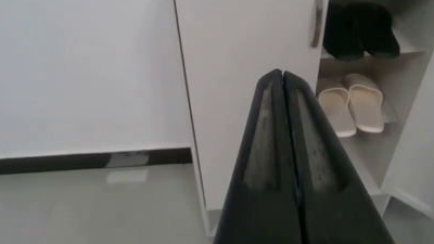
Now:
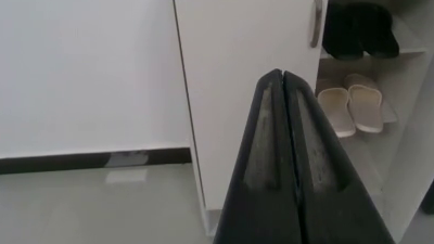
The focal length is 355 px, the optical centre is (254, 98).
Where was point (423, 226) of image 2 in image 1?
[424, 226]
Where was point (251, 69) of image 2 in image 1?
[251, 70]
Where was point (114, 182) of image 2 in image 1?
[115, 182]
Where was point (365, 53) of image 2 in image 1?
[365, 53]
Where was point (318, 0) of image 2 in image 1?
[319, 0]
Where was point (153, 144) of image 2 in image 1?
[154, 145]
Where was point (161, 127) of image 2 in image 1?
[161, 127]
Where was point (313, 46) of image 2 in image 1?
[313, 46]
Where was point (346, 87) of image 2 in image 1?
[347, 87]
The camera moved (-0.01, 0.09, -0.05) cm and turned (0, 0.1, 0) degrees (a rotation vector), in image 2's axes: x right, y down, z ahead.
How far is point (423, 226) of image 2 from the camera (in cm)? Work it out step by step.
Match in image 1: (424, 226)
Lens distortion: small
Without the rotation = (424, 226) rotated by (0, -0.1, 0) degrees = (423, 226)
Parallax in x = 423 - 423 = 0 px, too small to triangulate
Depth by eye: about 108.5 cm
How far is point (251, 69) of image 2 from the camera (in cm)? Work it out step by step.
Match in image 1: (251, 70)
Lens distortion: small
Without the rotation = (251, 70) rotated by (0, -0.1, 0) degrees = (250, 70)
Parallax in x = 250 - 251 = -1 px, too small to triangulate
Depth by eye: about 68.9 cm
